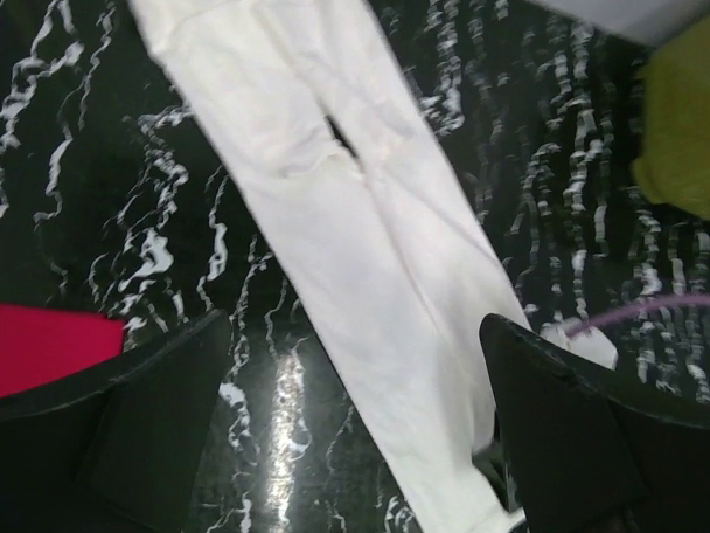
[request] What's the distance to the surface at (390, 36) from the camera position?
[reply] The depth is 0.517 m.
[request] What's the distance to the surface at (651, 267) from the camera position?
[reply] The depth is 0.601 m.
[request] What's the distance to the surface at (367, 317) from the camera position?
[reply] The depth is 0.453 m.
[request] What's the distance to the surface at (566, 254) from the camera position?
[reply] The depth is 0.557 m.
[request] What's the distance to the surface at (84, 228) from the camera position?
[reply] The depth is 0.390 m.
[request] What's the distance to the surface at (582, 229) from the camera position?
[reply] The depth is 0.571 m.
